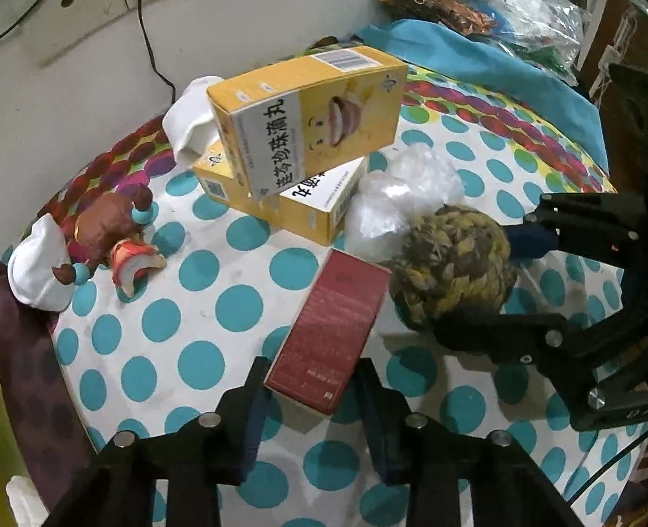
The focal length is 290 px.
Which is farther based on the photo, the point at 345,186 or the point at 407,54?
the point at 407,54

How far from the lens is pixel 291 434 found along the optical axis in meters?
0.110

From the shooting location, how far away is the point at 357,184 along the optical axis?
147 millimetres

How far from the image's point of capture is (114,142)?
0.210 m

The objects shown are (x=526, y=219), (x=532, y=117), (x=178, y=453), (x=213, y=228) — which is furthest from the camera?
(x=532, y=117)

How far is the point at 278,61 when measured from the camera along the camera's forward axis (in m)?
0.260

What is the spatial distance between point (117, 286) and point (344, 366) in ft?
0.408

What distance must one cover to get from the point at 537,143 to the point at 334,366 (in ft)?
0.917

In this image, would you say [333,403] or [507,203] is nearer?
[333,403]

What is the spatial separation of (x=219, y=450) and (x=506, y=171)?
0.794 feet

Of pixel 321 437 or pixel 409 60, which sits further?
pixel 409 60

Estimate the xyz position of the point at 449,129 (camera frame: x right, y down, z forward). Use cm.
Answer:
(10.1, -10.9, 20.2)

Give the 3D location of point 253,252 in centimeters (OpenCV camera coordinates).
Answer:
(-3.7, -0.6, 15.1)

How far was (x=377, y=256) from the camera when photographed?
0.430 ft

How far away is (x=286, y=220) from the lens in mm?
148

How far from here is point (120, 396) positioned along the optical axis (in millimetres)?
113

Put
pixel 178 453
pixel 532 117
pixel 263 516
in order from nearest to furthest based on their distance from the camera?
pixel 178 453 < pixel 263 516 < pixel 532 117

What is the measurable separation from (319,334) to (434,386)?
6.4cm

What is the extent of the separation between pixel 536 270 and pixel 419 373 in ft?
0.339

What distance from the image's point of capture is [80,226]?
4.73 inches

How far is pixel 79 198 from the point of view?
177 millimetres

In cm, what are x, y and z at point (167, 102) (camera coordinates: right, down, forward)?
(-15.1, -16.2, 22.4)

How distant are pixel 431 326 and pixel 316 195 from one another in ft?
0.248
